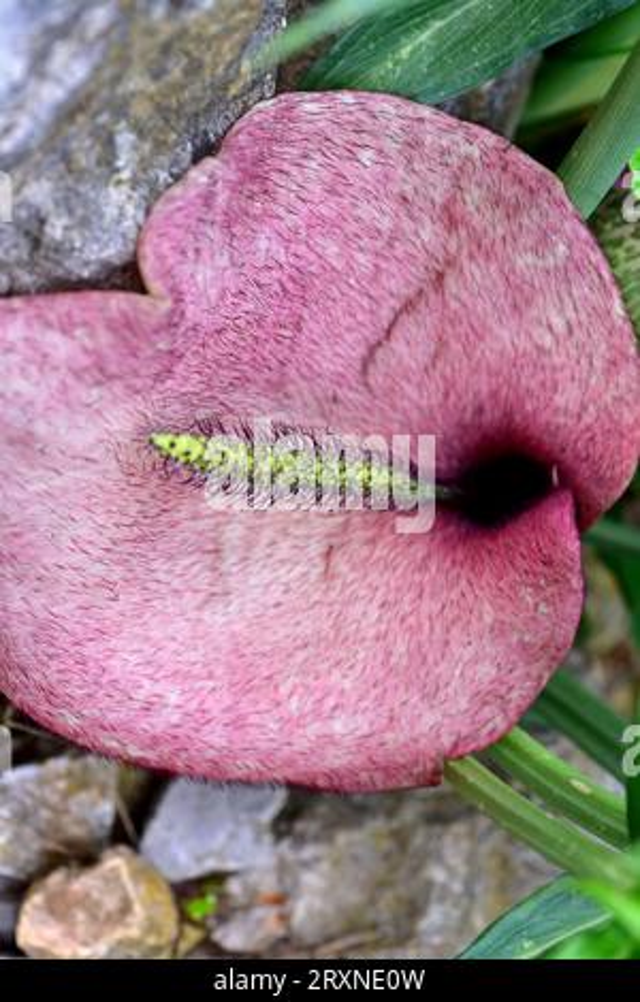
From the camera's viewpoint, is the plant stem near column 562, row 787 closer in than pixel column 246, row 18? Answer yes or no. No
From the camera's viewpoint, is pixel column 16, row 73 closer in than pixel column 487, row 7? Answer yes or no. Yes
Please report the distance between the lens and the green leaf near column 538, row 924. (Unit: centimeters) 64.8 centimeters
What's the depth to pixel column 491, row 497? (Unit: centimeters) 66.4 centimeters
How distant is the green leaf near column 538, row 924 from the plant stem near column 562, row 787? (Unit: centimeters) 5.5 centimeters
